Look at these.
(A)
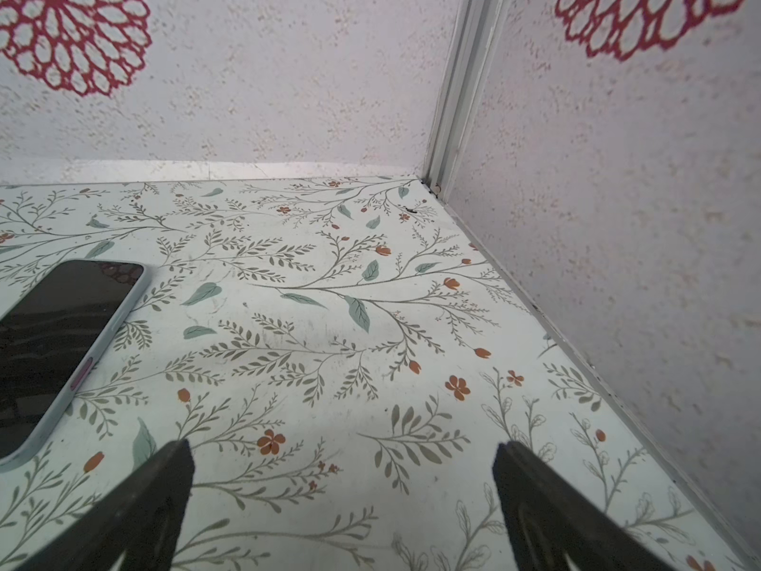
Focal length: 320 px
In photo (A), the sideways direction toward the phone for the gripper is left.
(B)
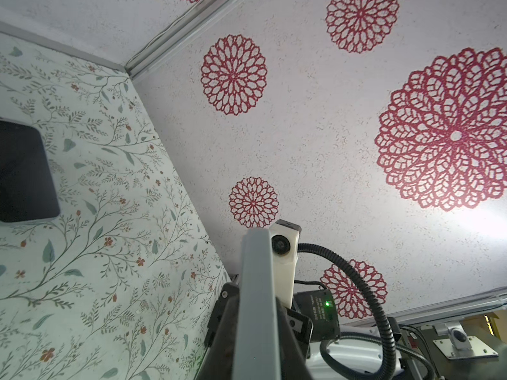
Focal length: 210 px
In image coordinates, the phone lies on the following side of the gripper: left.
